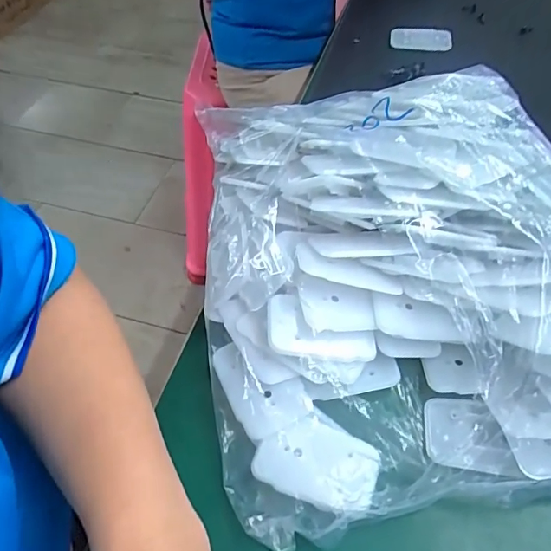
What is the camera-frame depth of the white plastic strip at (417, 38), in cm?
57.2
